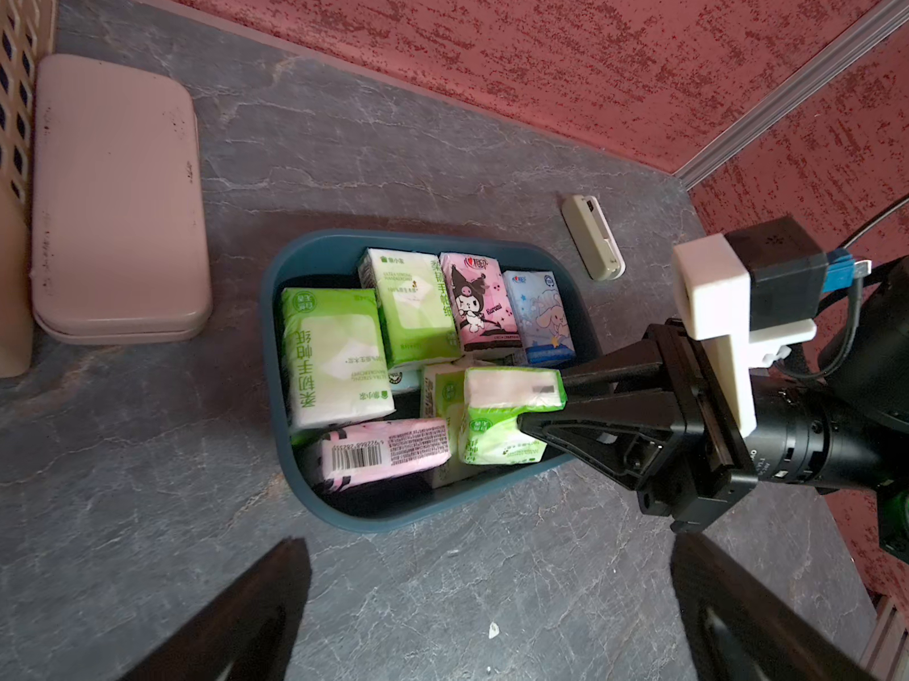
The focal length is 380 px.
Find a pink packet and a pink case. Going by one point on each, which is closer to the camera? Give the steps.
Pink packet: pixel (490, 339), depth ≈ 27.3 cm
Pink case: pixel (119, 275), depth ≈ 19.8 cm
Compare the depths: 19.8 < 27.3
Answer: pink case
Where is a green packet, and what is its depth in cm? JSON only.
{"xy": [505, 391], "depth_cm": 20.5}
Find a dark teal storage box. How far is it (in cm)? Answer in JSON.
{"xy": [320, 259], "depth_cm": 23.3}
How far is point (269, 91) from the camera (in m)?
0.319
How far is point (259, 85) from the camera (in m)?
0.317
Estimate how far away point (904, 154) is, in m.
0.543
